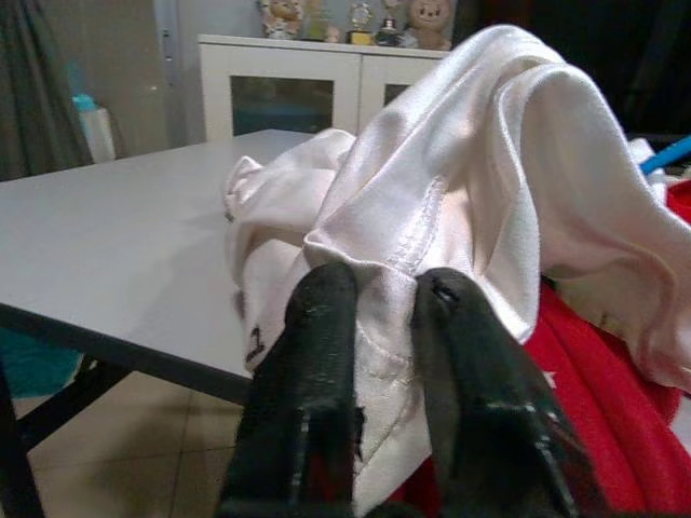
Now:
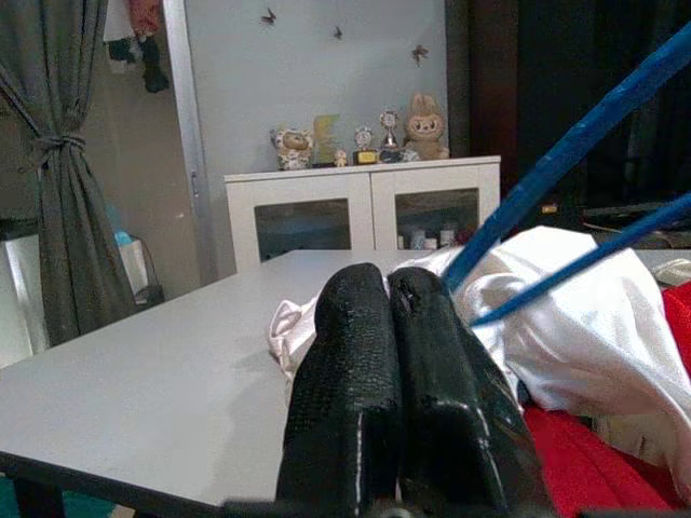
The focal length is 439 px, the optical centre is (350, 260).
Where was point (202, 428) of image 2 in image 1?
[135, 276]
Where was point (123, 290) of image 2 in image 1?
[82, 156]
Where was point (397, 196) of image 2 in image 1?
[388, 86]
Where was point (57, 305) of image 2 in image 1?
[9, 163]
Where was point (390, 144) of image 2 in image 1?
[388, 27]
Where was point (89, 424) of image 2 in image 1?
[7, 261]
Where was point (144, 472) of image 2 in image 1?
[60, 309]
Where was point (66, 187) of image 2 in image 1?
[11, 24]
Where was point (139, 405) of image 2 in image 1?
[70, 248]
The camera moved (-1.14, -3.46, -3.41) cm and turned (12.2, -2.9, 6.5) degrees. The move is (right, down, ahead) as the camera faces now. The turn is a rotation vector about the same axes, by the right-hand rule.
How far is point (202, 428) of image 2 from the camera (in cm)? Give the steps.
Match in image 1: (135, 276)
Lens distortion: small
With the camera's turn undone = (135, 276) rotated by (-12.2, 2.9, -6.5) degrees = (163, 394)
Disparity in x = 163 - 202 = -39 px
Pixels from centre = 163 - 350 = -187 px
Depth = (focal length * move right - pixels from centre * move ahead) / disparity = (439 * (-1.14) - (-187) * (-3.41)) / (-39) = (-500.46 - 637.67) / (-39) = -1138.13 / (-39) = 29.2 cm
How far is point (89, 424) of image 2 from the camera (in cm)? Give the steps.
Match in image 1: (7, 261)
Lens distortion: small
With the camera's turn undone = (7, 261) rotated by (-12.2, 2.9, -6.5) degrees = (39, 392)
Disparity in x = 39 - 89 = -50 px
Pixels from centre = 39 - 350 = -311 px
Depth = (focal length * move right - pixels from centre * move ahead) / disparity = (439 * (-1.14) - (-311) * (-3.41)) / (-50) = (-500.46 - 1060.51) / (-50) = -1560.97 / (-50) = 31.2 cm
